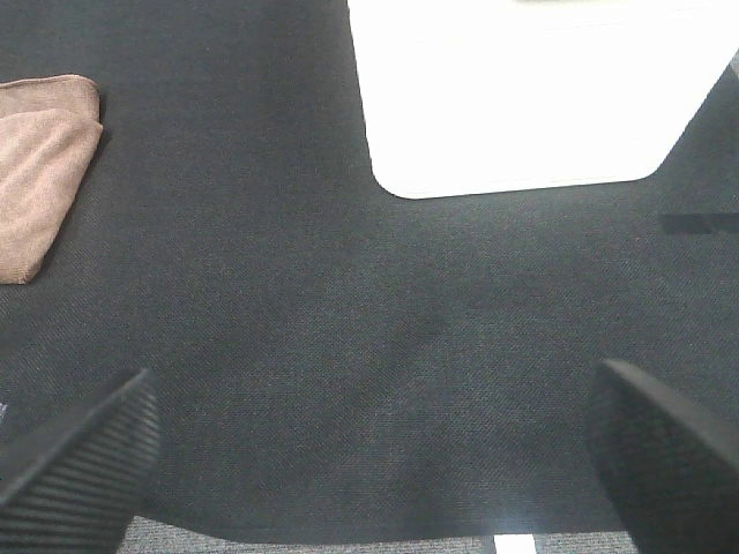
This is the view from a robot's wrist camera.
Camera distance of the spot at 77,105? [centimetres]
48.1 cm
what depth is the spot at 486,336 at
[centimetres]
36.9 cm
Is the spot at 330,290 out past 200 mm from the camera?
Yes
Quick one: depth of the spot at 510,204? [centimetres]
42.6 cm
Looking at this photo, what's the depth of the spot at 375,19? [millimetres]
286 mm
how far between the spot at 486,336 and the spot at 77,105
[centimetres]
37.8 cm
